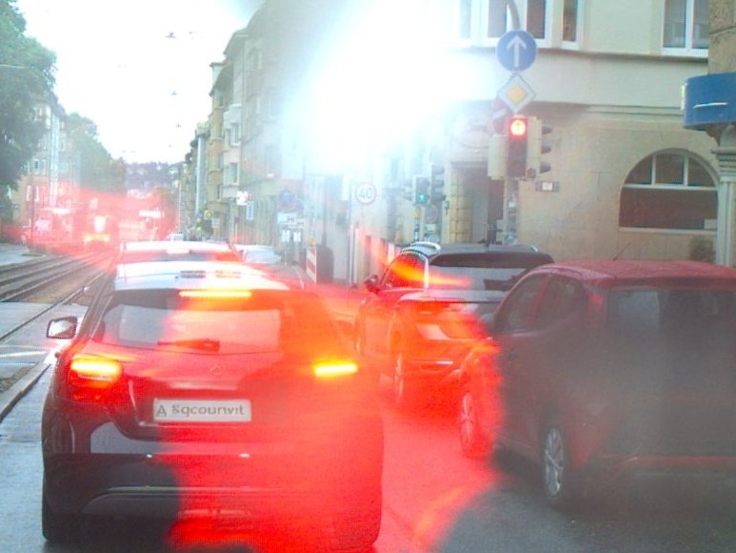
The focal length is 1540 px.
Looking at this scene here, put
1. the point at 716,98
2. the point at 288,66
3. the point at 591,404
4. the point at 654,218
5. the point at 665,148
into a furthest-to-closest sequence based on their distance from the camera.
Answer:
the point at 288,66 → the point at 654,218 → the point at 665,148 → the point at 716,98 → the point at 591,404

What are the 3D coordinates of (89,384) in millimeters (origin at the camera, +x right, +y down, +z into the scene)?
(-1374, 511, 7531)

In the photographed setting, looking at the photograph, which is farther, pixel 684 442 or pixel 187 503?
pixel 684 442

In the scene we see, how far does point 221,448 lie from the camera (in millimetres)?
7487

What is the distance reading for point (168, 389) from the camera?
752cm

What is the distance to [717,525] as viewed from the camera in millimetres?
9232

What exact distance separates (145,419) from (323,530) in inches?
45.1

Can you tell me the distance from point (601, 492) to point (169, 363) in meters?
3.31

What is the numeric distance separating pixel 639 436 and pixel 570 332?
2.57 ft

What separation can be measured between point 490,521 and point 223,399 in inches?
85.8

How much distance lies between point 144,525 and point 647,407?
10.7 ft

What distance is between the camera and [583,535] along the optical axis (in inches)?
358

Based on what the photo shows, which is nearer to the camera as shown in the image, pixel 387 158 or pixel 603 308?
pixel 603 308

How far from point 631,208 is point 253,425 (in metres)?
33.6

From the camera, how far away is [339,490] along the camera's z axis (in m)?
7.55

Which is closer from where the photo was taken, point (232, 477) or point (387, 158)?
point (232, 477)

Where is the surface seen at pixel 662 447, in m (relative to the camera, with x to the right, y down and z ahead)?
(1.71, 0.95, 9.25)

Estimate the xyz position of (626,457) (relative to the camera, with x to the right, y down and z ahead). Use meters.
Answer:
(1.49, 1.00, 9.19)

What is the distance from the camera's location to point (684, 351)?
9.36m

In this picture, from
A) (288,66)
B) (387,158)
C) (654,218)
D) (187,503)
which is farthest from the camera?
(288,66)

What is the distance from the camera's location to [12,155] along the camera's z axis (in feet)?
253

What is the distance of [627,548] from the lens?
8.63 metres

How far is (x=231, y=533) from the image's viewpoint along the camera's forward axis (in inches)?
300
